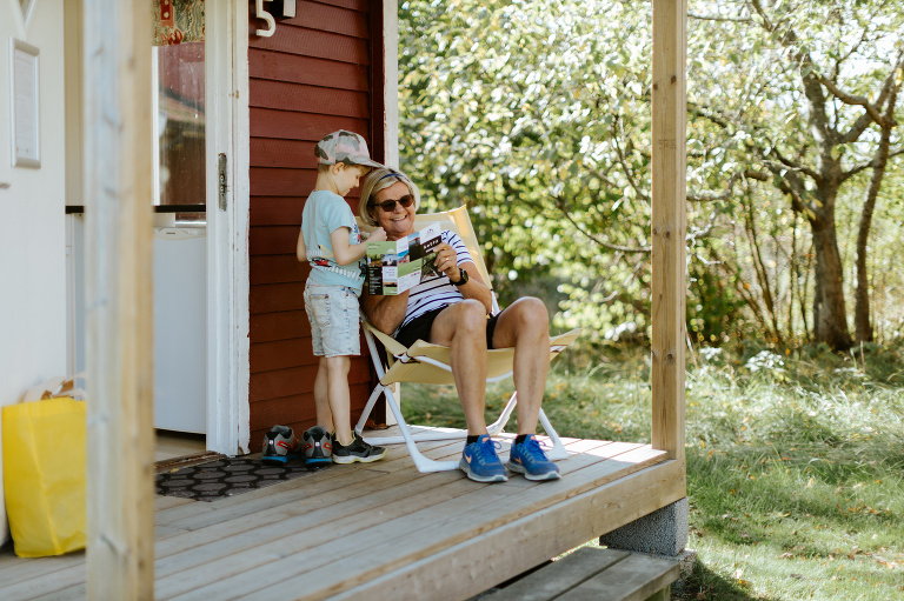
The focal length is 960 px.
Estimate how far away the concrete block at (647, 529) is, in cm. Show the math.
Edge pixels: (600, 544), (688, 504)
Actual size ≈ 36.9 cm
Size in the image = √((688 − 600)² + (544 − 504)²) = 97 px
Distance = focal length × actual size ÷ size in the image = 960 × 36.9 ÷ 97 = 365.2 cm
